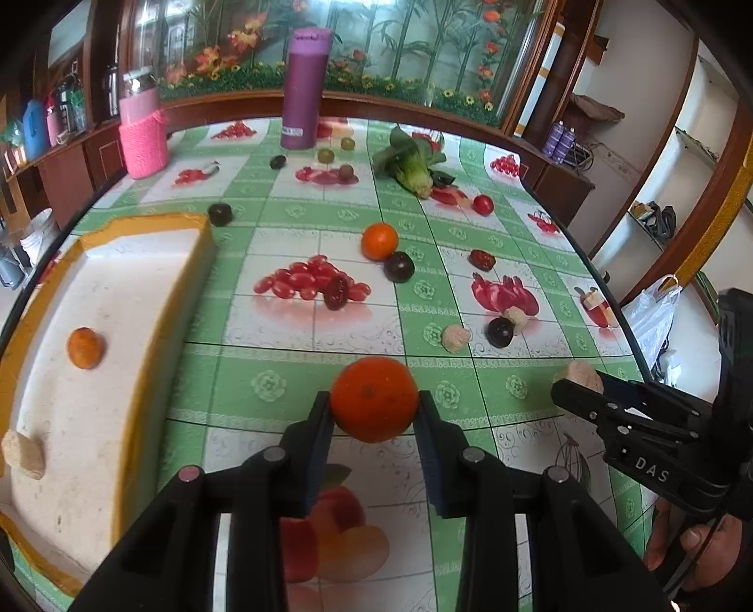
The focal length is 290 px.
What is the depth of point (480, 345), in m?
0.234
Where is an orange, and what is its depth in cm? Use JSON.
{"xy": [375, 394], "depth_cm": 10.1}
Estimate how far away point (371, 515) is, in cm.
14.1
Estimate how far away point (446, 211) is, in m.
0.361
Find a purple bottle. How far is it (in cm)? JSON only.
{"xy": [304, 94], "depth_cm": 33.2}
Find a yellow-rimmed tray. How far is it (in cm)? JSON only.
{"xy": [129, 281], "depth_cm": 19.5}
